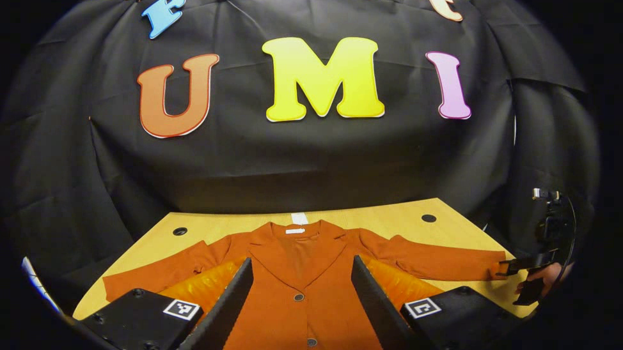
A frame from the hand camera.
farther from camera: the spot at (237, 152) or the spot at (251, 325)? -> The spot at (237, 152)
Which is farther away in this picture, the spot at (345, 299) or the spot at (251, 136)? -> The spot at (251, 136)
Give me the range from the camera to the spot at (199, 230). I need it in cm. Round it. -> Approx. 59 cm
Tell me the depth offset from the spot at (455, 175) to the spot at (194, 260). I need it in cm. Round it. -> Approx. -28 cm
